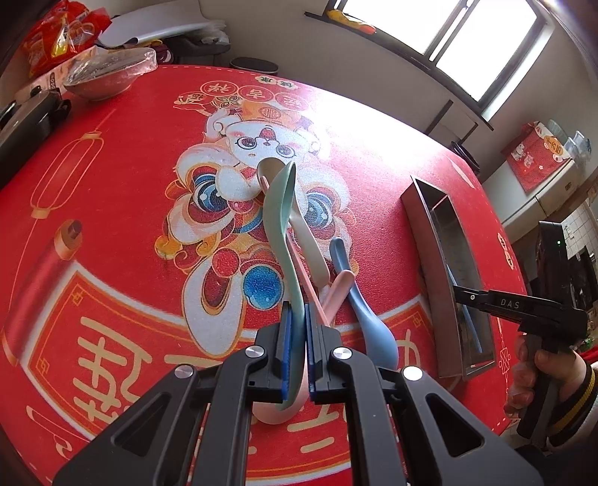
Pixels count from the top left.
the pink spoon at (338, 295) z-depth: 7.8 in
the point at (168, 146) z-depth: 9.2 in
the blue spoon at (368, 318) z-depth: 7.6 in
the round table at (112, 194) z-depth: 7.0 in
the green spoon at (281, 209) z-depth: 4.9 in
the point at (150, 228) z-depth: 7.1 in
